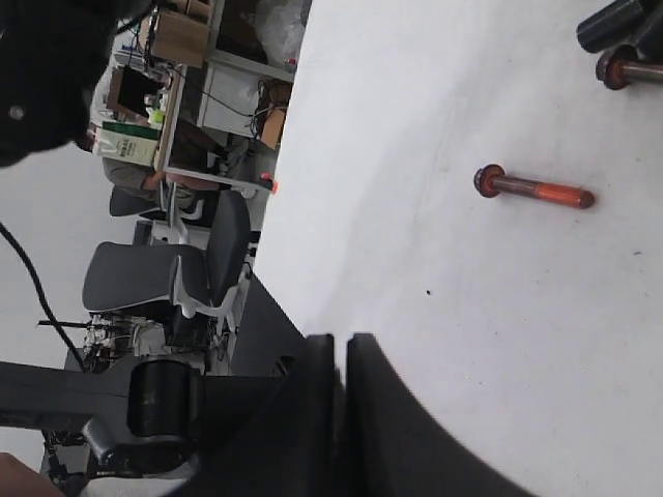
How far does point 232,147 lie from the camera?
345.8 cm

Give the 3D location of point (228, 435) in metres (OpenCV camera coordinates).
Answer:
(-0.102, 0.197, 0.478)

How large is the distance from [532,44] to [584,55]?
0.042 meters

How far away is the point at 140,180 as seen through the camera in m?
2.789

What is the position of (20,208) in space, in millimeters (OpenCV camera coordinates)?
(-2005, -101, 3236)

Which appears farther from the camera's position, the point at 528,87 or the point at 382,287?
the point at 382,287

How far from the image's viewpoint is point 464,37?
14.28 inches

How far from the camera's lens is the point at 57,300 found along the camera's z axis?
339.4cm

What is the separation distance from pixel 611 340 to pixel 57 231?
143.85 inches

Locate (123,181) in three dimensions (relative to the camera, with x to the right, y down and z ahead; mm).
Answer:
(-1165, -234, 2780)

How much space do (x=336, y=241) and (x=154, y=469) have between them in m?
0.261

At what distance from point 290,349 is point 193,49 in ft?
5.447

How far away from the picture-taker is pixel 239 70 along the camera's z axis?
237.7 centimetres

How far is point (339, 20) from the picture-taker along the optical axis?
1.921ft

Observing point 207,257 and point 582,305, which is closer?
point 582,305

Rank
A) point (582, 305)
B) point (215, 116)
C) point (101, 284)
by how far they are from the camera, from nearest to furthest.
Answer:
point (582, 305) < point (101, 284) < point (215, 116)

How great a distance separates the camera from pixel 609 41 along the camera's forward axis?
244 mm

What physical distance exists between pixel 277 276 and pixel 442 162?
13.21 inches

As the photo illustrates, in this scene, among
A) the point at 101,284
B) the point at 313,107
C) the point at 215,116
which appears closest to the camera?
the point at 313,107

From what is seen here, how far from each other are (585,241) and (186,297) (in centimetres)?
201.7

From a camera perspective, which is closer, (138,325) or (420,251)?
(420,251)

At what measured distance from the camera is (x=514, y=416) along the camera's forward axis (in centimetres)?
26.7

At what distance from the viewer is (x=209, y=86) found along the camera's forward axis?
249.3cm
